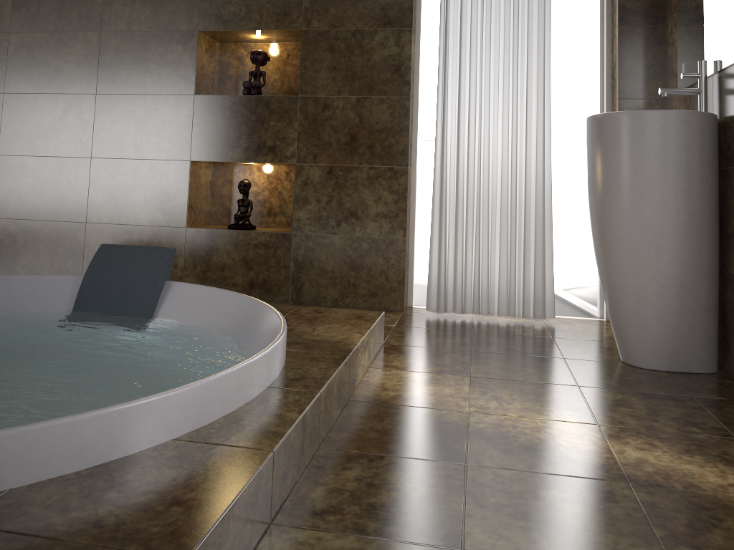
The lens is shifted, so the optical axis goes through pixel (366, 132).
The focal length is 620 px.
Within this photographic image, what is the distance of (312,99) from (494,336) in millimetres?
1462

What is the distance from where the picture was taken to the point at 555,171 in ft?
12.9

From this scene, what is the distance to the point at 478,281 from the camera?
2.94 meters

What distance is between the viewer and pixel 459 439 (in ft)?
4.90

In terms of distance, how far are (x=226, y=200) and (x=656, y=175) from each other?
2.33 metres

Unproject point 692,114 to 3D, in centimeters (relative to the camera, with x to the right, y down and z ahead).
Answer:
(111, -6, 211)

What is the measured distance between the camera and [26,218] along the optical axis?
3.46 metres

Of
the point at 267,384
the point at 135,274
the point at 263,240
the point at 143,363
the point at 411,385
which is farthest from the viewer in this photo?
the point at 263,240

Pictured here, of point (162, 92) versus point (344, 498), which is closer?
point (344, 498)

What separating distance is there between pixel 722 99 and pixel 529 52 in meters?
0.98

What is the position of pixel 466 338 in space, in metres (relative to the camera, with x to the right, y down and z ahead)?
(0.41, 0.84, 2.54)

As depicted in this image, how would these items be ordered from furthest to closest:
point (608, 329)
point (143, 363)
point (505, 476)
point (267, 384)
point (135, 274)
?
1. point (608, 329)
2. point (135, 274)
3. point (143, 363)
4. point (267, 384)
5. point (505, 476)

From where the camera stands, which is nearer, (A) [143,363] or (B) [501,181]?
(A) [143,363]

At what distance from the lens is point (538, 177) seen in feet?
9.65

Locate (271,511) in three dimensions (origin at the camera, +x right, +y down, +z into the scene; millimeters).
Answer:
(-169, 669, 1092)

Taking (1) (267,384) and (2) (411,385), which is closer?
(1) (267,384)

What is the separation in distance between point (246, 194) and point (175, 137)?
1.61 ft

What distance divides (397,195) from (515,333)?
86cm

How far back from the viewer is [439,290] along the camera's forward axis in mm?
2956

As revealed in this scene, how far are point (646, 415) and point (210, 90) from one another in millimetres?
2691

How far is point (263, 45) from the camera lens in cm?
362

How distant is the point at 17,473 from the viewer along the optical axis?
939mm

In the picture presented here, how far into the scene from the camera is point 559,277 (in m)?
3.78
